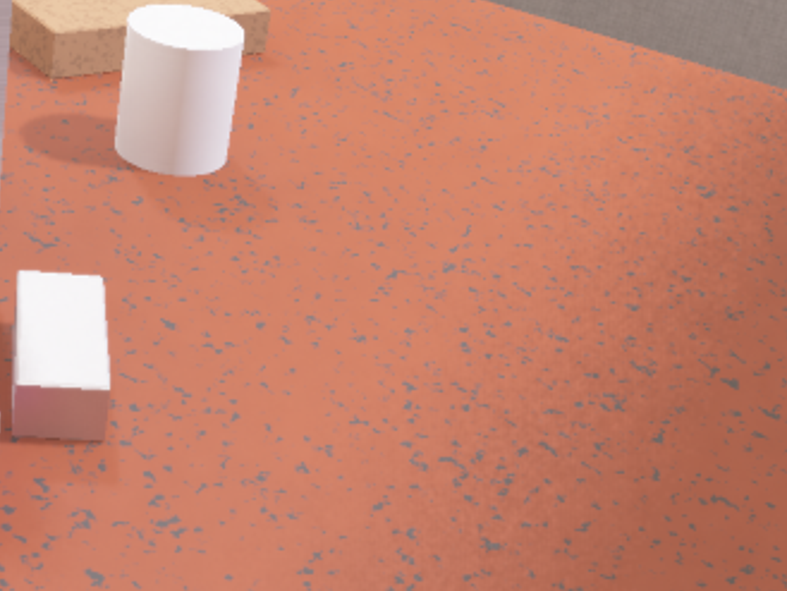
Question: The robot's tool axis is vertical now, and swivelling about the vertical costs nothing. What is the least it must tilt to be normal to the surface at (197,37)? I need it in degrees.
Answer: 1

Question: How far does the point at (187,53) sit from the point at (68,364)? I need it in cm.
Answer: 15.8

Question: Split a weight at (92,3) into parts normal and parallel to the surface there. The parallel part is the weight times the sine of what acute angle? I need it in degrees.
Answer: 0

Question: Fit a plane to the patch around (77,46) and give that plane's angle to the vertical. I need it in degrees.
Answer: 0

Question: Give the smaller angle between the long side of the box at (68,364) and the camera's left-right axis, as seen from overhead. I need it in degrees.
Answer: 79

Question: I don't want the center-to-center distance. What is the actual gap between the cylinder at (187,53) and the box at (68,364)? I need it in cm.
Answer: 10.7

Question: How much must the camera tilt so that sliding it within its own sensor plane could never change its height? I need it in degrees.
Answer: 62

